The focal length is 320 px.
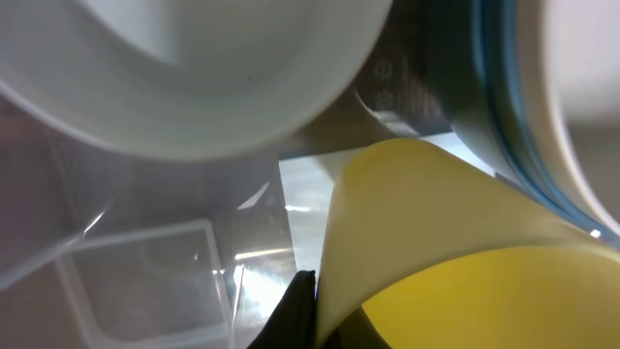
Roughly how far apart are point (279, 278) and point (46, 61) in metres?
0.142

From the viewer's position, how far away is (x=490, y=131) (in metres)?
0.108

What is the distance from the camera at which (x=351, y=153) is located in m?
0.169

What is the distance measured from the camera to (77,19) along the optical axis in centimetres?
11.3

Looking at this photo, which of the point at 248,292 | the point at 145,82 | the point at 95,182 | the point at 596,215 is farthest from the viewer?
the point at 248,292

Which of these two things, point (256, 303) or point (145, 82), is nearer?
point (145, 82)

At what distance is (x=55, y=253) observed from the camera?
0.523 feet

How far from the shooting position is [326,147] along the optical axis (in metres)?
0.166

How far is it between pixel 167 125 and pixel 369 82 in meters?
0.102

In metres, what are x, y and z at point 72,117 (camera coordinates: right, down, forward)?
(-0.068, -0.016, 0.088)

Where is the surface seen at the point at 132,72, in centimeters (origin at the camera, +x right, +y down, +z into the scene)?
(-7.1, -4.1, 12.3)

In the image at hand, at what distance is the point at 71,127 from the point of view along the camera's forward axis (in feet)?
0.282

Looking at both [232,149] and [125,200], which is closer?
[232,149]

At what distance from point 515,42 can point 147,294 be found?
197mm

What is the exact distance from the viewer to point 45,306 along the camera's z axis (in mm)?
166

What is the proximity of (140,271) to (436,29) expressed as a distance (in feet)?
0.621

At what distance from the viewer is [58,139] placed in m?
0.147

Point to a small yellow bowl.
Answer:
(436, 243)
